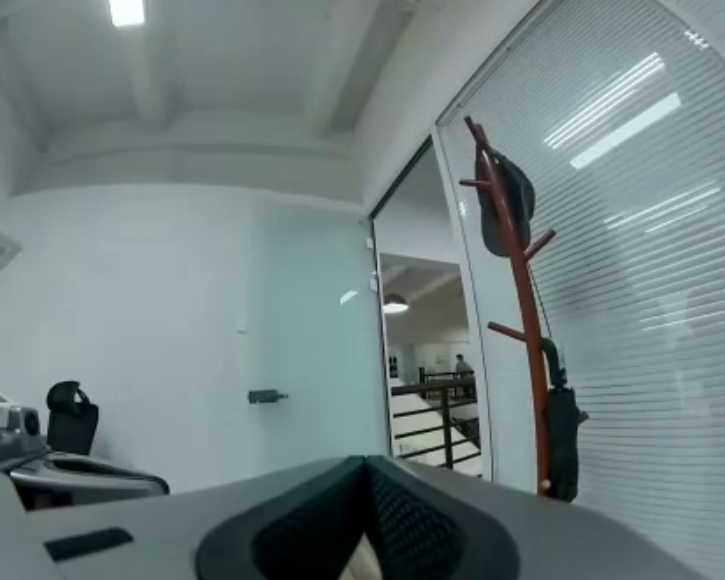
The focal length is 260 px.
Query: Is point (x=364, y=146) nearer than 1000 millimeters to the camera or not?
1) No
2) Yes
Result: 1
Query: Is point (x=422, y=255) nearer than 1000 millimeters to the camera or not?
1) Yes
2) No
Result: 2
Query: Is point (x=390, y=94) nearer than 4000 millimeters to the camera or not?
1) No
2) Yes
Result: 2
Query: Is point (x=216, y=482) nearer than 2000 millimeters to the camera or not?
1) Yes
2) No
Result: 1
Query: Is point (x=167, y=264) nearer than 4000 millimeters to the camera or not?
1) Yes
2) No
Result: 1
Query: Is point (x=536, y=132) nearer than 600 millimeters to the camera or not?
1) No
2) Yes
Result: 1
